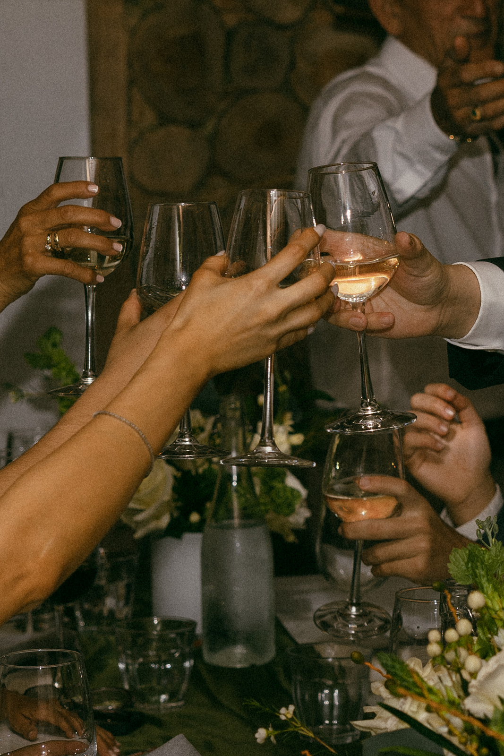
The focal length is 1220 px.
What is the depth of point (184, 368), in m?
0.888
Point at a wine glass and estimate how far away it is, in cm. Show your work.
Location: (252, 253)
Endpoints: (266, 463), (268, 189)
Size in the image = √((268 - 266)² + (463 - 189)²) = 274 px
True size ≈ 21.6 cm
Distance = focal length × true size / size in the image = 1220 × 21.6 / 274 = 96.2 cm
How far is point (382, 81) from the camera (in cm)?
184.9
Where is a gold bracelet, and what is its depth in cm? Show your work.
Location: (136, 430)
Endpoints: (107, 410), (155, 460)
Size in the image = √((155 - 107)² + (460 - 410)²) = 69 px
True size ≈ 5.0 cm
Distance = focal length × true size / size in the image = 1220 × 5.0 / 69 = 88.4 cm
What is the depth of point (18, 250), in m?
1.314
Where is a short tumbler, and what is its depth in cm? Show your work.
Location: (328, 690)
Endpoints: (314, 643), (345, 743)
Size in the image = √((345 - 314)² + (743 - 643)²) = 105 px
True size ≈ 9.2 cm
Distance = focal length × true size / size in the image = 1220 × 9.2 / 105 = 106.9 cm
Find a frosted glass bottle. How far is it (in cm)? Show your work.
Location: (237, 564)
Endpoints: (233, 396), (239, 666)
Size in the image = √((239 - 233)² + (666 - 396)²) = 270 px
True size ≈ 29.9 cm
Distance = focal length × true size / size in the image = 1220 × 29.9 / 270 = 135.1 cm
